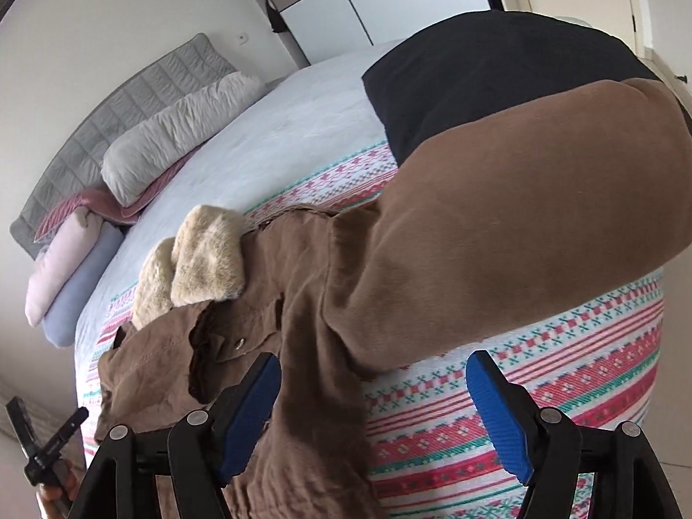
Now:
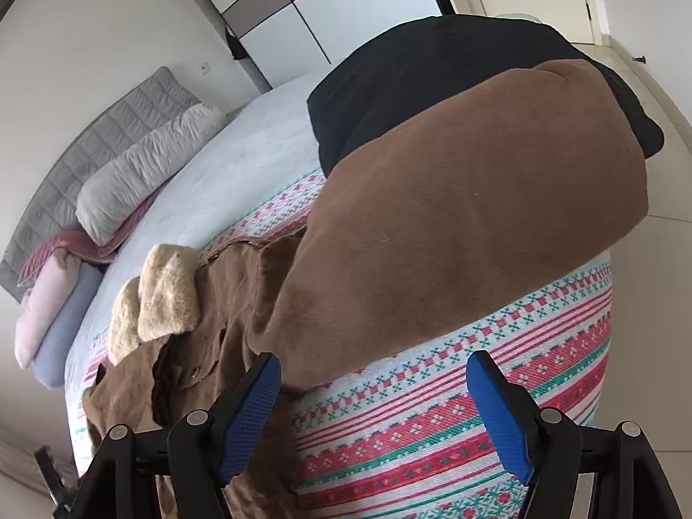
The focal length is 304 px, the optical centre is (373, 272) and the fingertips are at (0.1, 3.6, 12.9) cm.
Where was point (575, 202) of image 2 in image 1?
[654, 213]
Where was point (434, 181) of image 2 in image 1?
[544, 173]
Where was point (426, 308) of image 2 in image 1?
[525, 295]
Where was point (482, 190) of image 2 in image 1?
[585, 189]
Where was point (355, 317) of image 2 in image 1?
[458, 297]
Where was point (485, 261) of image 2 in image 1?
[580, 256]
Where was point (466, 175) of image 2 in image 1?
[572, 173]
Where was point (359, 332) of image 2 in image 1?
[459, 313]
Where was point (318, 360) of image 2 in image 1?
[409, 340]
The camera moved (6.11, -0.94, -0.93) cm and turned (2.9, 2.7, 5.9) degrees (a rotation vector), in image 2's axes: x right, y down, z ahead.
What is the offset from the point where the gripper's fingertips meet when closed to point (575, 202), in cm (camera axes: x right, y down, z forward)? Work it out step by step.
Same point in image 1: (654, 213)
Lens distortion: too large to triangulate
Depth ~ 17.9 cm
Right of the camera ~ 14.5 cm
Down from the camera ~ -5.0 cm
Offset = (right, down, depth) - fingertips = (14.5, -5.0, 17.9) - (0.1, 3.6, 12.9) = (14.4, -8.6, 5.0) cm
Would closing now pinch that exact spot? no
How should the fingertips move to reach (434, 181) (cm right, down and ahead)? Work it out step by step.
Same point in image 1: (544, 173)
Lens distortion: too large to triangulate
Depth ~ 19.6 cm
Right of the camera ~ 4.1 cm
Down from the camera ~ -6.1 cm
Offset = (right, down, depth) - fingertips = (4.1, -6.1, 19.6) - (0.1, 3.6, 12.9) = (4.0, -9.7, 6.7) cm
Would closing now pinch that exact spot? no
